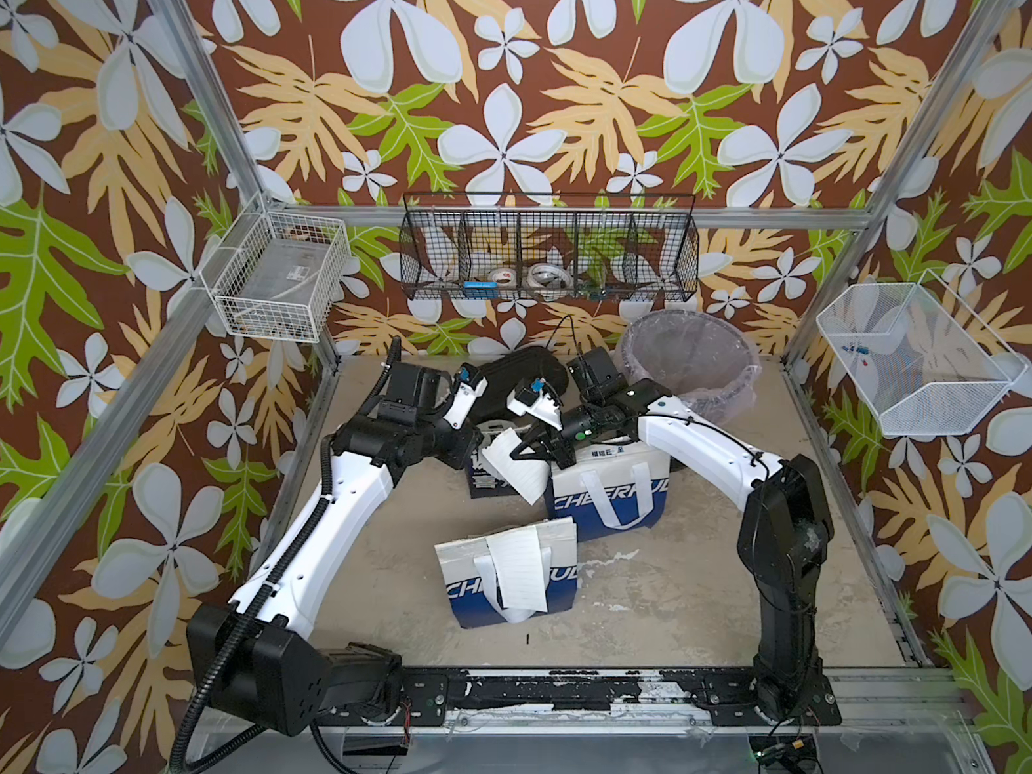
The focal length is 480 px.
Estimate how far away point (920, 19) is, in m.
0.728
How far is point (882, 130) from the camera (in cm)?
84.8
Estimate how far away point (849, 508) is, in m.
1.021
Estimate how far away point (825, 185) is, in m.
0.923
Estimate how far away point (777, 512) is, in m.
0.505
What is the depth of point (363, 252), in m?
1.032
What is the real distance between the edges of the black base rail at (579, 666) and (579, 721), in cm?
7.5
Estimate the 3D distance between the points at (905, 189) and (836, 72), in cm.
26.3
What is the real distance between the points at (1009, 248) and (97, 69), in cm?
124.5
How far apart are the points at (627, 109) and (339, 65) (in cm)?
47.3
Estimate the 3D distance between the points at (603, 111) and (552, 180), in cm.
14.5
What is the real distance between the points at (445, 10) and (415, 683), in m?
1.037
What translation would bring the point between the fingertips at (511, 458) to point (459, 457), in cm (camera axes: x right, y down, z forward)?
-7.0, -1.2, -10.4
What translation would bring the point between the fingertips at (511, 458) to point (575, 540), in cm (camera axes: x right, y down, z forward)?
9.7, 10.4, -12.1
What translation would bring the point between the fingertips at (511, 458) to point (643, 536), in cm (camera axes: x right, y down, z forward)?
24.7, 16.4, 11.8
